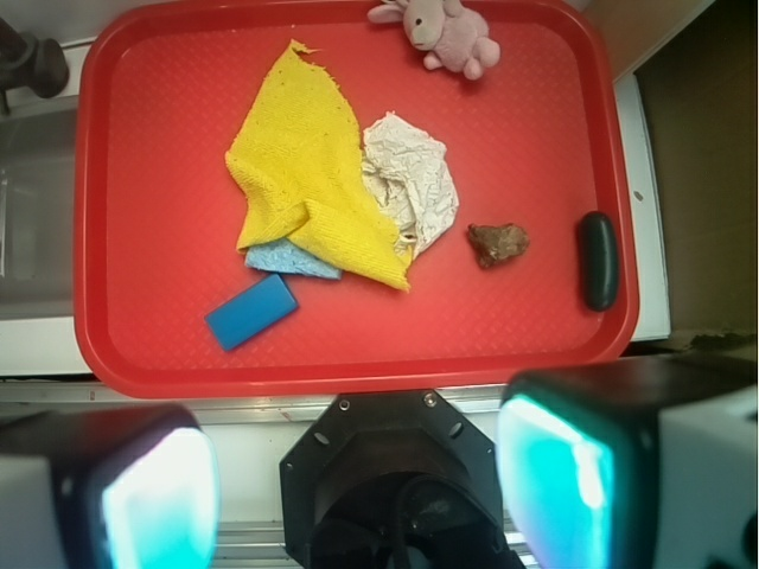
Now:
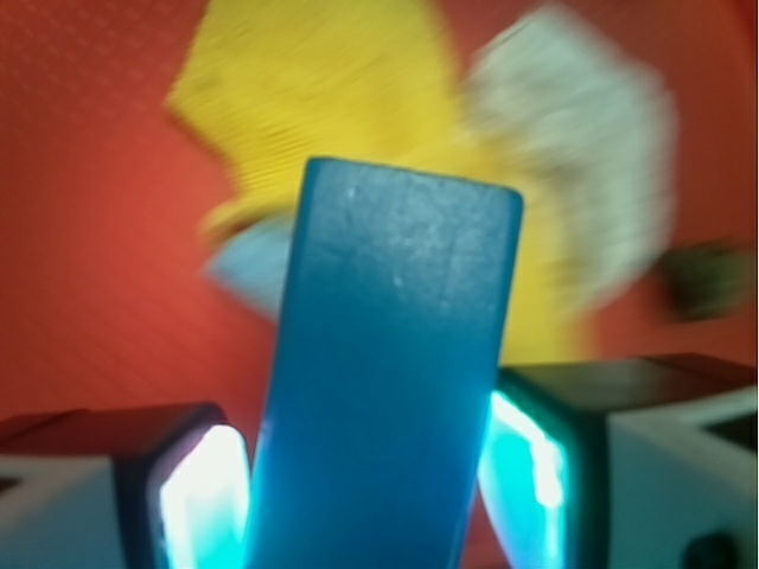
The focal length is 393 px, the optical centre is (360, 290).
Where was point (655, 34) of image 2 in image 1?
[497, 133]
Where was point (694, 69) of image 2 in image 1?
[521, 152]
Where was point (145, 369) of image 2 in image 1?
[210, 269]
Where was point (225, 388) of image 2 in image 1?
[246, 283]
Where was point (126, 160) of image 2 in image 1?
[220, 172]
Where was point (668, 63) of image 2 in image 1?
[503, 149]
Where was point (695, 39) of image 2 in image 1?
[526, 135]
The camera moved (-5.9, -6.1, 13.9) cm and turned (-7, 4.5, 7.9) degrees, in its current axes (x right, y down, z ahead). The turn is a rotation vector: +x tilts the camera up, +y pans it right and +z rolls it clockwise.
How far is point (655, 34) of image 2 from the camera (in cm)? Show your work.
Same point in image 1: (497, 133)
Lens distortion: too large to triangulate
Depth by eye ≈ 14.4 cm
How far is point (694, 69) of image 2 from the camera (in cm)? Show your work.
Same point in image 1: (521, 152)
Lens distortion: too large to triangulate
Depth by eye ≈ 14.8 cm
